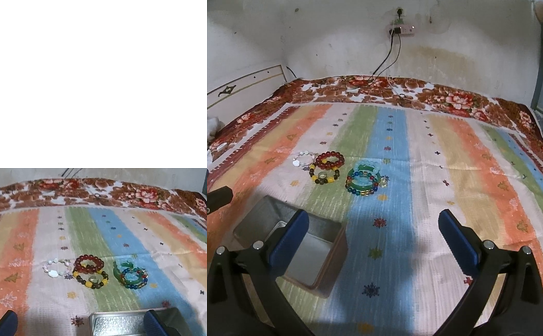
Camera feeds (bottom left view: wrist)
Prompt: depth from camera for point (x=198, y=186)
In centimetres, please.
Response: The camera is 124.2 centimetres from point (x=198, y=186).

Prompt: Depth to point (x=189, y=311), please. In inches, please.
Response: That's 11.3 inches.

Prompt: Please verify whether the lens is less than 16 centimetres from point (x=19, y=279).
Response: no

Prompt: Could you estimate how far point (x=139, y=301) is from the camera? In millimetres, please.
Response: Somewhere near 304 millimetres.

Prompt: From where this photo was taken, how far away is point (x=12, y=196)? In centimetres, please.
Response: 76.7 centimetres.

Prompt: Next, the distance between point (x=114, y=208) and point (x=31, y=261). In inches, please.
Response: I'd say 21.5 inches.

